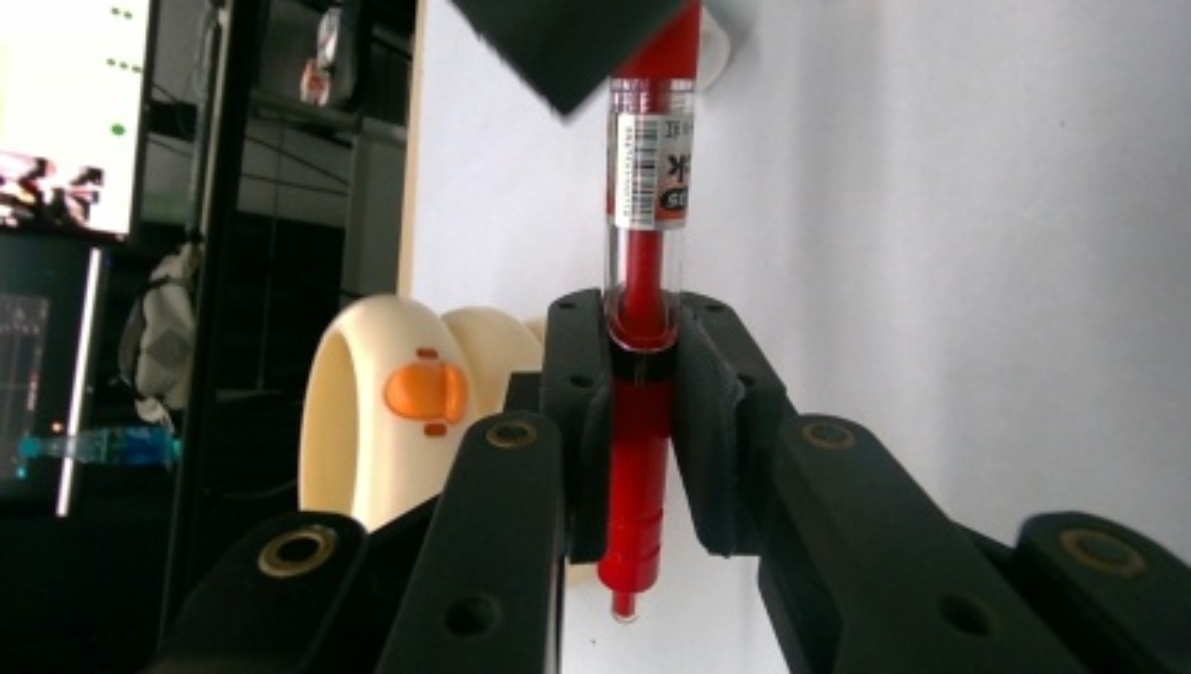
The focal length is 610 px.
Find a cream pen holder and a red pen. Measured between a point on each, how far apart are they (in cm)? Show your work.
Cream pen holder: pixel (411, 369), depth ~ 16.4 cm
Red pen: pixel (650, 110), depth ~ 8.3 cm
Offset across the image ~ 6.9 cm
Depth offset = 16.4 - 8.3 = 8.1 cm
Distance = sqrt(offset across the image**2 + depth offset**2) = sqrt(6.9**2 + 8.1**2) = 10.6 cm
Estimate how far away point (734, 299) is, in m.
0.190
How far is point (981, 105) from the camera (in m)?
0.136
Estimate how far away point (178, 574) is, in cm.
91.7
